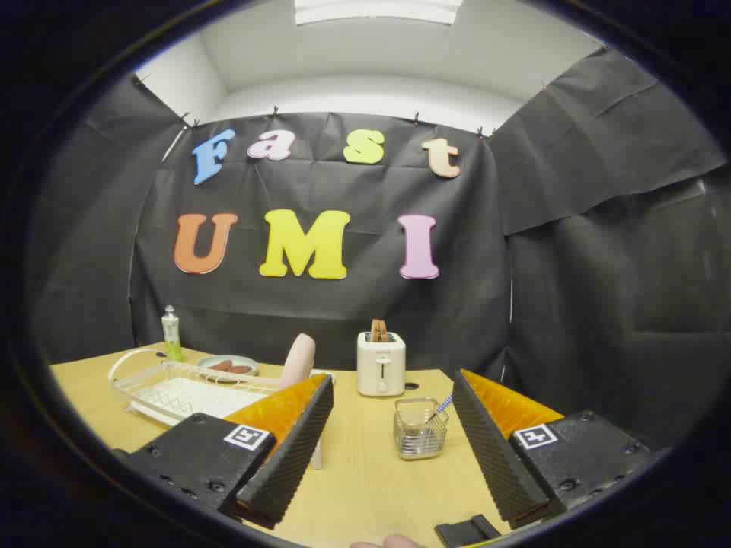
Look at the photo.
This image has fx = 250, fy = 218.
Between point x=395, y=457 and point x=490, y=250, the nearer to the camera turns out to be point x=395, y=457.
Between point x=275, y=312 and point x=531, y=431, the nearer to the camera turns out to be point x=531, y=431.
Between point x=422, y=193 and point x=189, y=307, the nearer to the camera turns out to be point x=189, y=307.
In this image, the depth of point x=345, y=240 is roughly 0.94 metres.
